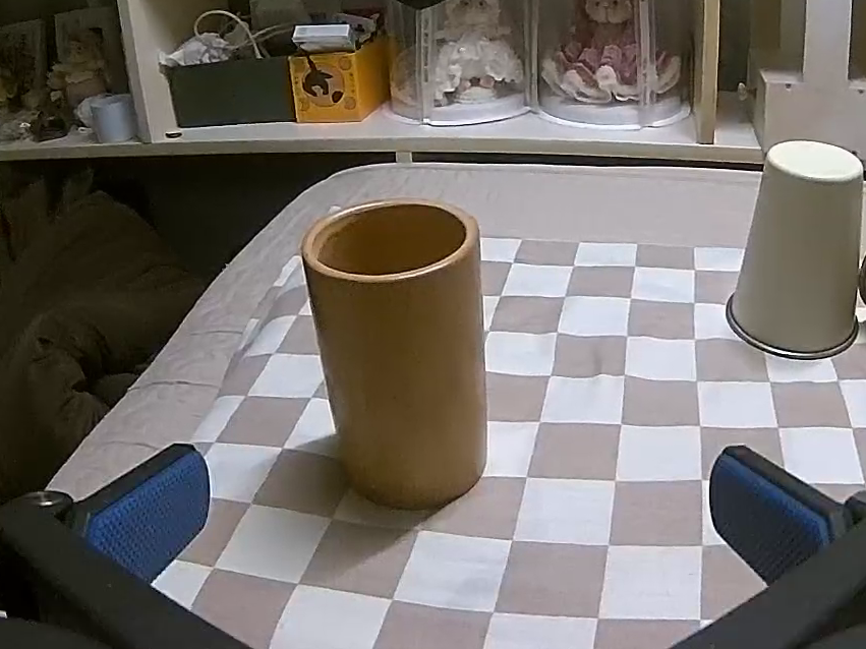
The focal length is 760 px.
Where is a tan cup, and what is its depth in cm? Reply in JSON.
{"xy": [396, 287], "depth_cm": 27.7}
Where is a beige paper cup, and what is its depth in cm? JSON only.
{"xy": [792, 305], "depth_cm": 40.2}
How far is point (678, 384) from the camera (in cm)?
39.8
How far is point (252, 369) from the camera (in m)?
0.43
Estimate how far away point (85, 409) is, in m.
0.56
